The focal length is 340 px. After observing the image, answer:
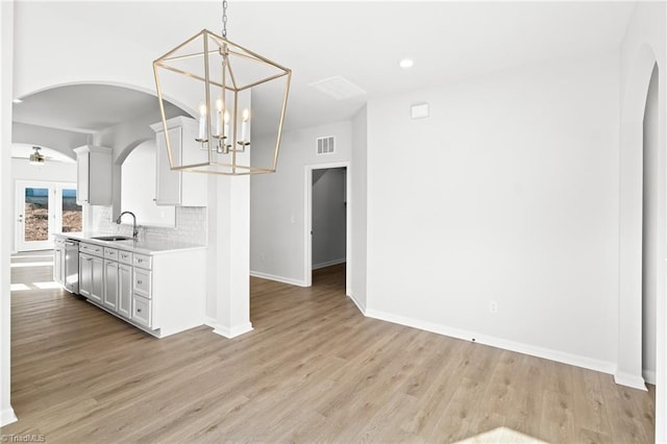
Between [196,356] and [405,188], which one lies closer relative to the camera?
[196,356]

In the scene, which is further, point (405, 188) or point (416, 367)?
point (405, 188)

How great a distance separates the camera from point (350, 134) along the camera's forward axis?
211 inches

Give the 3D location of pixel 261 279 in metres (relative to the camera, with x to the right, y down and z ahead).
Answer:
(-1.37, 1.09, 6.50)

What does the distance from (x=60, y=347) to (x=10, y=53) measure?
2.64m

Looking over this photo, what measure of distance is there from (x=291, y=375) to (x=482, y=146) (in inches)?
114

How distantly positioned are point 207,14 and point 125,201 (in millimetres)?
4215

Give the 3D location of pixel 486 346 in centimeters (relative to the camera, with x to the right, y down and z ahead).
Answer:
(155, 127, 350)

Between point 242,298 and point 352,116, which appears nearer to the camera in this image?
point 242,298

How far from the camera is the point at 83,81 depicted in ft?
8.91

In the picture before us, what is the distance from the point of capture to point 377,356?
3.24 m

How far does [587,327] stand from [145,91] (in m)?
4.50

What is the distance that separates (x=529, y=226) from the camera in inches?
131

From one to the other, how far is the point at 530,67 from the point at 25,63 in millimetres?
4145

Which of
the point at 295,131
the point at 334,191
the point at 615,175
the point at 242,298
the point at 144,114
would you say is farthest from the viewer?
the point at 334,191

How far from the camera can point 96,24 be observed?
2.67 m

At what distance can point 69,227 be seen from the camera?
10.6 metres

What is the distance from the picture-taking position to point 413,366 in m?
3.05

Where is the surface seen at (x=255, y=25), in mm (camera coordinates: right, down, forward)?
(-596, -1509, 2645)

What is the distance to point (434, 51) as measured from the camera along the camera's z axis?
10.1ft

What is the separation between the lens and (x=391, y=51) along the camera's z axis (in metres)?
3.09

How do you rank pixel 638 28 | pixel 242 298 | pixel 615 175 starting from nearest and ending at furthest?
pixel 638 28
pixel 615 175
pixel 242 298

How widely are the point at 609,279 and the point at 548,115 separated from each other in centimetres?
156
